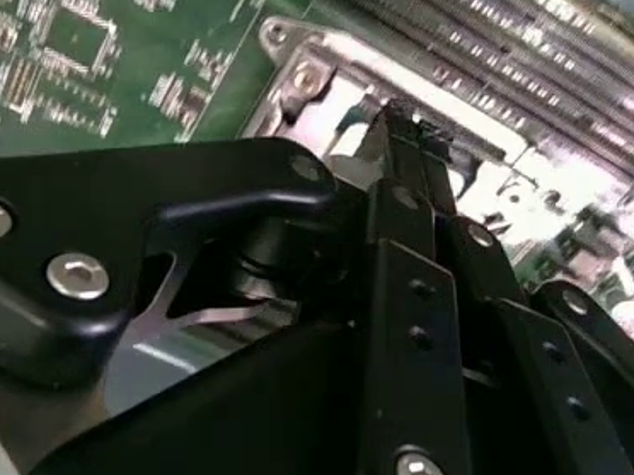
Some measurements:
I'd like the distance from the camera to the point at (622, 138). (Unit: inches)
7.3
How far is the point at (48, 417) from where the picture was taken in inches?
2.8
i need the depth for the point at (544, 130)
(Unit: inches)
7.3
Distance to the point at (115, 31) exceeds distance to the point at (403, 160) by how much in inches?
1.7
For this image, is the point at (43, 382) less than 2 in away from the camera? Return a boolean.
false
